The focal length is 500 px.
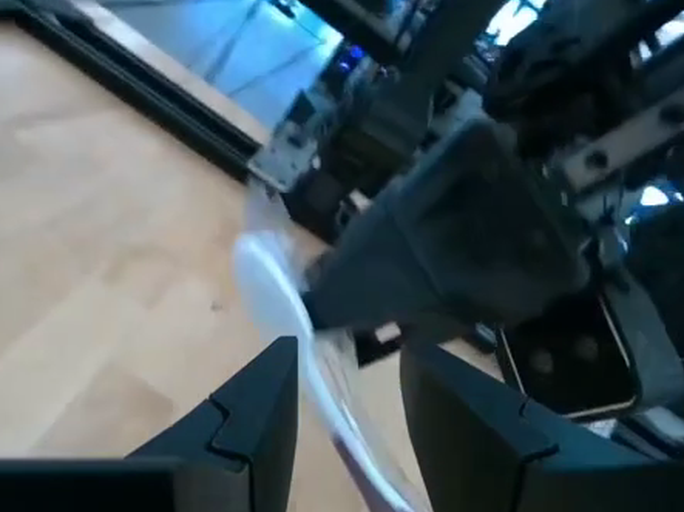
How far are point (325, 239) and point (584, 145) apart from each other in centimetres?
40.5

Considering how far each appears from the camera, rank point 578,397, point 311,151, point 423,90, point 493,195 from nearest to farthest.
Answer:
point 493,195, point 578,397, point 423,90, point 311,151

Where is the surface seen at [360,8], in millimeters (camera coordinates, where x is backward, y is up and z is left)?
(-1018, 498, -35)

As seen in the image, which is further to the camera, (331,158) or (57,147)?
(331,158)

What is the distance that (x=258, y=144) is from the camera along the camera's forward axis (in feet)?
1.88

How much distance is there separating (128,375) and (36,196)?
15.5cm

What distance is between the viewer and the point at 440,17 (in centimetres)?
44.5

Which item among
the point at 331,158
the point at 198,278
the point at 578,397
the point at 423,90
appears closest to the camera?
the point at 578,397

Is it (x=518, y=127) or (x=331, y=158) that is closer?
(x=518, y=127)

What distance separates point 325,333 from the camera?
0.13 m

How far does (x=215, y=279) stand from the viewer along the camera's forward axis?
1.290ft

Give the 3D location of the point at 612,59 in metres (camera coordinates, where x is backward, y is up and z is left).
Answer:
(-0.141, 0.053, -0.073)

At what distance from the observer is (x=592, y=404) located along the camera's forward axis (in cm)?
18.1

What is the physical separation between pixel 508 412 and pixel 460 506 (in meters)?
0.02

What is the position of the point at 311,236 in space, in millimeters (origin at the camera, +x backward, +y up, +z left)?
(-533, 20, 34)

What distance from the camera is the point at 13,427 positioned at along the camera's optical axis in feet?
0.75

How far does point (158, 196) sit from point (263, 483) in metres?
0.40

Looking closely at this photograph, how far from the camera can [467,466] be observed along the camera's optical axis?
0.243ft

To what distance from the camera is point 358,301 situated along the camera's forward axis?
5.24 inches

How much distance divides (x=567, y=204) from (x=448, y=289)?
4.3 cm

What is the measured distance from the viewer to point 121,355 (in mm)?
293
